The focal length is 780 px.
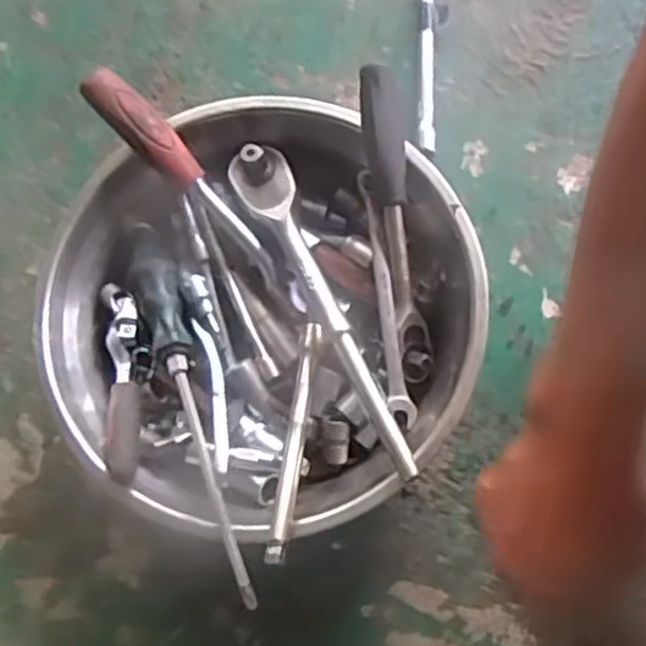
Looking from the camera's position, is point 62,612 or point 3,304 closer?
point 62,612

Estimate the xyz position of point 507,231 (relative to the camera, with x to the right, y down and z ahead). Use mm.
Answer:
(133, -65, 554)

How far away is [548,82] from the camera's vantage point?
582 millimetres

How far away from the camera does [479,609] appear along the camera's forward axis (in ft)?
1.613

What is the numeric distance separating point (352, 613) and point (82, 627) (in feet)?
0.580

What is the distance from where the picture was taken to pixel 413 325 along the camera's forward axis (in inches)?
19.38

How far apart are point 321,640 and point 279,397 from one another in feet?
0.524

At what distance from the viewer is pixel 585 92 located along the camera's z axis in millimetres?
575

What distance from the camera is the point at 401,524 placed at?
510 millimetres

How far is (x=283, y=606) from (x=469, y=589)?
0.397 ft

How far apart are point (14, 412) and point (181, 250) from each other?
16.2 centimetres

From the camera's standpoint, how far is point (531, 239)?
21.64 inches

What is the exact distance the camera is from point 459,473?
0.515m

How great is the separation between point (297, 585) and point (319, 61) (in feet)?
1.246

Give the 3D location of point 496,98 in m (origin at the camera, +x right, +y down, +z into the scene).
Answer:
(0.131, -0.167, 0.584)

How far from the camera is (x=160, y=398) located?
512 mm

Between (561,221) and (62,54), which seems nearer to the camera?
(561,221)

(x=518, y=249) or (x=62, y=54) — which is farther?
(x=62, y=54)

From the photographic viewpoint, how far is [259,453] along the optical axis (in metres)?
0.476

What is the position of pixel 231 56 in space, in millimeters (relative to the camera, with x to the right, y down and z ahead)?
(-66, -197, 597)

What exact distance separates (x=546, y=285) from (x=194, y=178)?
9.76 inches
